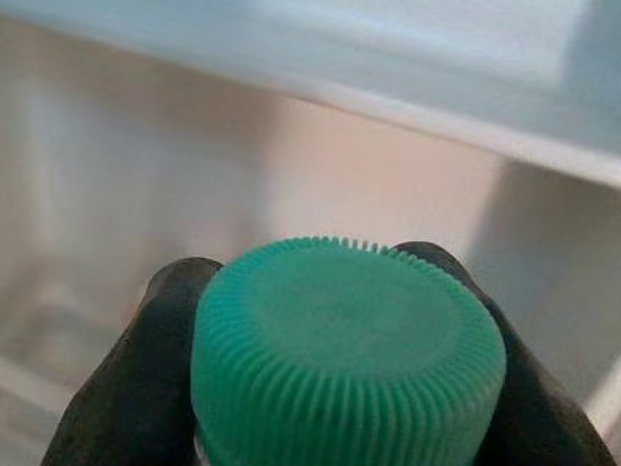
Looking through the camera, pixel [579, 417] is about 6 cm away.
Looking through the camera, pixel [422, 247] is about 8 cm away.
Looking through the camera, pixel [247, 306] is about 6 cm away.
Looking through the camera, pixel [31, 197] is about 35 cm away.
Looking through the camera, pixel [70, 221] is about 35 cm away.
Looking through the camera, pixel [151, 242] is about 34 cm away.
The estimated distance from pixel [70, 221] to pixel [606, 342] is 30 cm.
